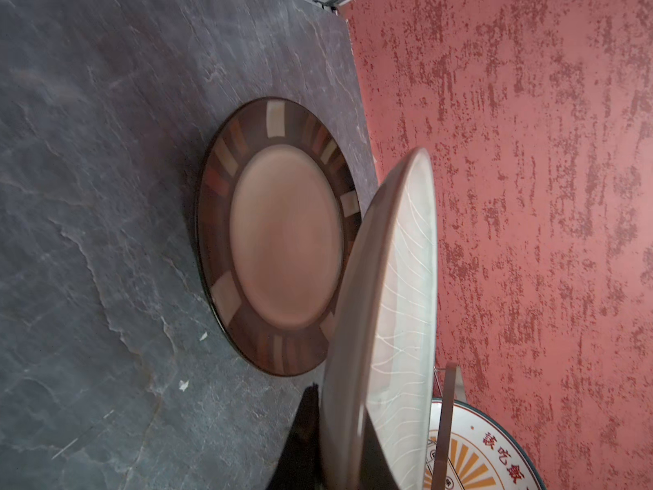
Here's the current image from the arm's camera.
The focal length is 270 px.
Which of point (445, 230) and point (190, 195) is the camera farther from? Tell me briefly. -> That's point (445, 230).
How much distance separates the camera from point (221, 79)? Tell me briefly. -> Close to 214 mm.
Can you tell me which is farther away, point (178, 439) or point (613, 382)? Tell me briefly. -> Point (613, 382) is the more distant one.
